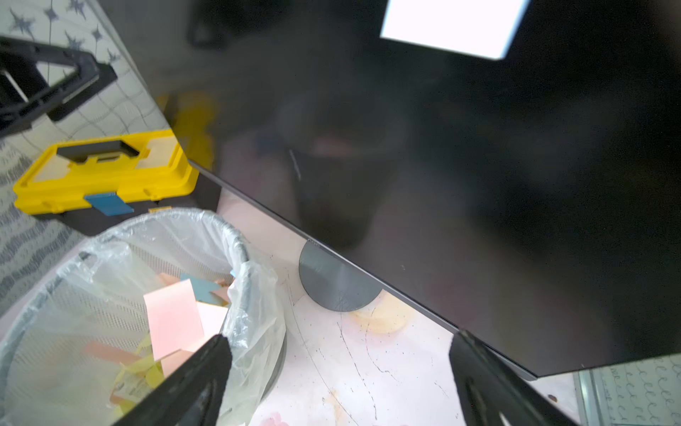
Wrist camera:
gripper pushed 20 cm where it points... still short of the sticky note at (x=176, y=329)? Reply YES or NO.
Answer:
NO
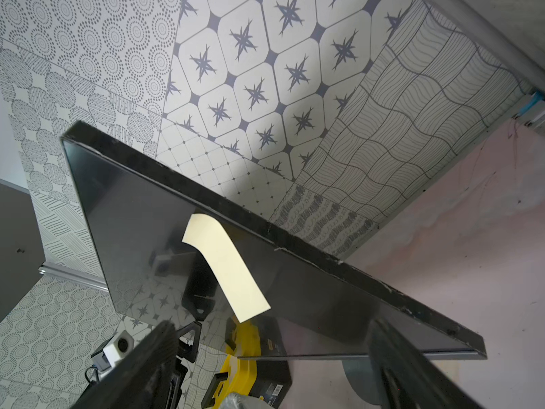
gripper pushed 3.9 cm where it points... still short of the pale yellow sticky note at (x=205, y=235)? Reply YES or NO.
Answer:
YES
